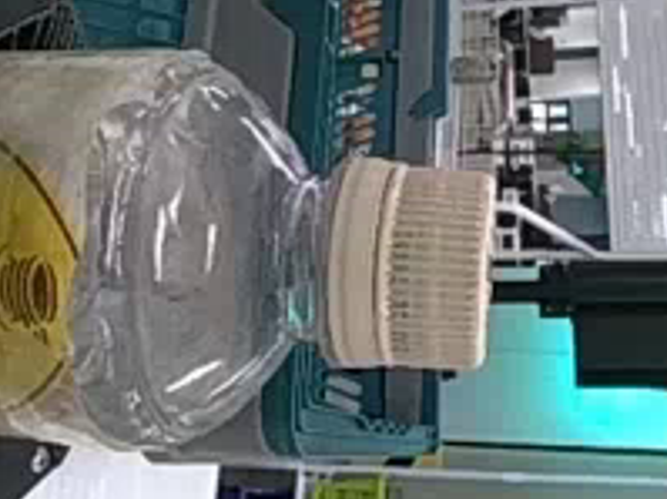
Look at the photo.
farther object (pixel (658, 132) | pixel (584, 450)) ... Pixel (584, 450).
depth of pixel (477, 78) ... 5 ft.
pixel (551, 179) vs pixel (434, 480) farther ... Pixel (551, 179).
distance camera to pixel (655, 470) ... 7 ft.
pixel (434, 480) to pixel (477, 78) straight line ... 4 ft.
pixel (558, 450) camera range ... 7 ft.
